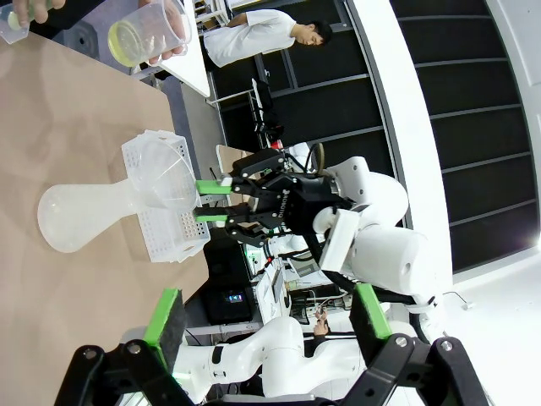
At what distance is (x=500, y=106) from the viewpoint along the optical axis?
11.928ft

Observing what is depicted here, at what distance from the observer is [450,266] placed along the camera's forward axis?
409.6 cm

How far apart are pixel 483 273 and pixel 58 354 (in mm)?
5258

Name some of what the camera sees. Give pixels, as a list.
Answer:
- solution (133, 40)

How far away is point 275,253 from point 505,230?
430.0 centimetres

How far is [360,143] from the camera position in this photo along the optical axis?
14.340 feet

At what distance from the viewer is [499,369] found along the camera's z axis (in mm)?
2070

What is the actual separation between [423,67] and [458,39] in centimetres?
88.9

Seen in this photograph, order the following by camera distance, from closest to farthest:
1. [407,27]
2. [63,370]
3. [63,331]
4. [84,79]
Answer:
[63,370] → [63,331] → [84,79] → [407,27]

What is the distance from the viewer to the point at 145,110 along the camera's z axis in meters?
0.75

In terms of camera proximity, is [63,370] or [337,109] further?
[337,109]

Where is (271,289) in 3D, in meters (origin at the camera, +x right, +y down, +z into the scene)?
(0.020, 0.587, 2.163)

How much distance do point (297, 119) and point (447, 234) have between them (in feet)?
9.42

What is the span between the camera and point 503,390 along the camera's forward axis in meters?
1.78

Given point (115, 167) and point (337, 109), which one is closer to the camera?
point (115, 167)

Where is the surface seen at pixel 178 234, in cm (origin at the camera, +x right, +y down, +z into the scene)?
(-24.2, 7.0, 79.6)

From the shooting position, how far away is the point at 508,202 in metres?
3.83

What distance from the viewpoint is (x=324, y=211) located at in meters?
0.36
